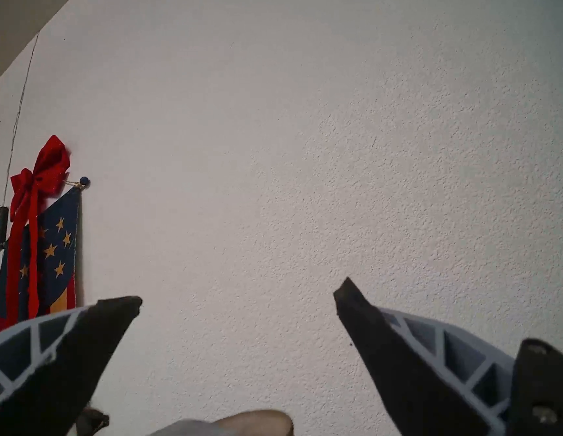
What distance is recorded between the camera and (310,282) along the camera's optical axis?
1.254 feet

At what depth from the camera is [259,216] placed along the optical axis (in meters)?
0.442

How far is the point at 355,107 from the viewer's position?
17.34 inches

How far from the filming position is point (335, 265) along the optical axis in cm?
37.8

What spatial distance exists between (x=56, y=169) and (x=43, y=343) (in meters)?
0.833

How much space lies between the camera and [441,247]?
340 mm

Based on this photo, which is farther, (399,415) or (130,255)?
(130,255)

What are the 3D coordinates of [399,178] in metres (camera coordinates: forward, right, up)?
(0.383, 0.139, 0.046)

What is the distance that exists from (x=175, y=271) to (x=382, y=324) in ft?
1.396

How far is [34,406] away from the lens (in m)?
0.055

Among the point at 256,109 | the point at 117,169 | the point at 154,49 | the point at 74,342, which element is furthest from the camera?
the point at 154,49

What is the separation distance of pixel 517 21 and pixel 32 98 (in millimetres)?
1438

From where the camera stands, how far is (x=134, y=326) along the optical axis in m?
0.464

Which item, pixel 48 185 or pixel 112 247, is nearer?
pixel 112 247

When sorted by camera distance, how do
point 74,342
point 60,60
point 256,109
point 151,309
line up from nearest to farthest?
point 74,342
point 151,309
point 256,109
point 60,60

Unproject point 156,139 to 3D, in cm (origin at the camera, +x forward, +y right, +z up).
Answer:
(59.9, -24.4, 15.8)

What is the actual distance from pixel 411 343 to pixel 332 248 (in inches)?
12.24

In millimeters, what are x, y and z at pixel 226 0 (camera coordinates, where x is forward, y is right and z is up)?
(671, -116, 494)

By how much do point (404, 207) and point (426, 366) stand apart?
0.321 meters

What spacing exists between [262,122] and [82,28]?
3.597 feet

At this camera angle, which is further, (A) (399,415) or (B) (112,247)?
(B) (112,247)

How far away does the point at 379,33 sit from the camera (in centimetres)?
46.8

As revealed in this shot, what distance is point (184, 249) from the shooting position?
18.73 inches
